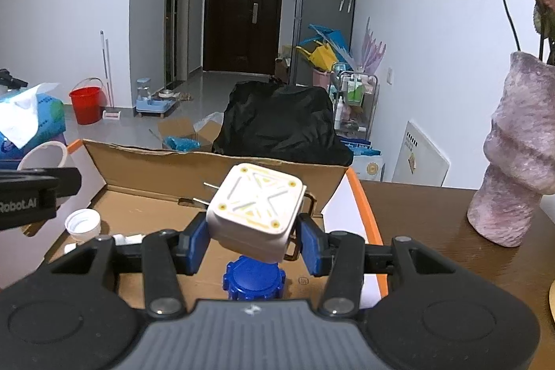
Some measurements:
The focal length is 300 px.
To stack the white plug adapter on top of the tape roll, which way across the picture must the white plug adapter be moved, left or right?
left

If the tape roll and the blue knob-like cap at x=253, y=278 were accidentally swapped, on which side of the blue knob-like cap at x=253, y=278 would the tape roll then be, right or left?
right

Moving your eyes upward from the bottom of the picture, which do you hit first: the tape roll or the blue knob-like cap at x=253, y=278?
the blue knob-like cap

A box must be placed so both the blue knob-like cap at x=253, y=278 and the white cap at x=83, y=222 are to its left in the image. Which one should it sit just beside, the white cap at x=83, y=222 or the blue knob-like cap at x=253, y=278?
the blue knob-like cap

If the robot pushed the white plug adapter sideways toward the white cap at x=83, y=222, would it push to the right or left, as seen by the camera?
left

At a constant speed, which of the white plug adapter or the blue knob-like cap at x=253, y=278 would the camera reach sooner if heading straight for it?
the white plug adapter

